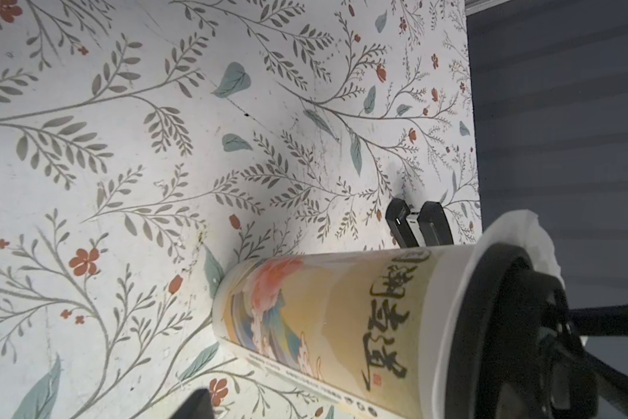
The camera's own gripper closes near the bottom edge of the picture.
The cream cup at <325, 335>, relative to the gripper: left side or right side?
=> Going by the photo, left.
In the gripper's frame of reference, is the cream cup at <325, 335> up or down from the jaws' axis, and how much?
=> Move 4.6 cm down.
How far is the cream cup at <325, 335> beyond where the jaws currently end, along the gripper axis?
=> Still 6.3 cm.
